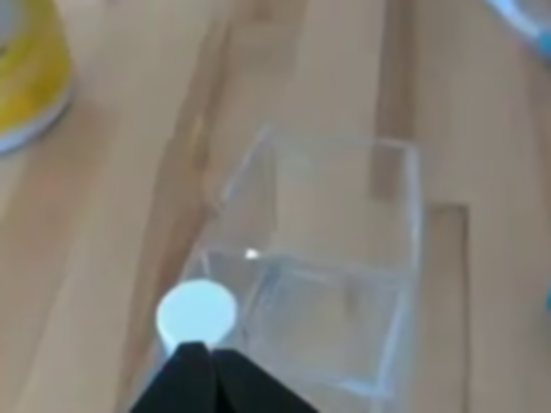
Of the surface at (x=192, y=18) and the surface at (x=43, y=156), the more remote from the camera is the surface at (x=192, y=18).
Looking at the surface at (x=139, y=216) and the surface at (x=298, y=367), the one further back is the surface at (x=139, y=216).
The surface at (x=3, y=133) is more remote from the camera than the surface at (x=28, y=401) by 0.077 m.
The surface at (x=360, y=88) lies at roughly 0.398 m from the camera.
